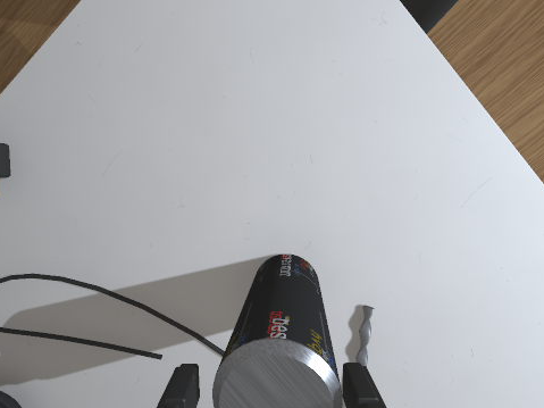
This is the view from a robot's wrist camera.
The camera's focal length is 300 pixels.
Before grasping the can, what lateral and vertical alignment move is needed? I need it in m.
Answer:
Just 0.003 m to the right and 0.022 m up.
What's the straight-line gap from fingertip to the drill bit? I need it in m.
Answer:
0.137 m from the fingertips.
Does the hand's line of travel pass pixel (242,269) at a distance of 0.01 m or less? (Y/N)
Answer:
N
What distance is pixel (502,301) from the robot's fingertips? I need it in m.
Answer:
My estimate: 0.211 m.
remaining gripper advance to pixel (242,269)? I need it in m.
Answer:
Approximately 0.122 m.
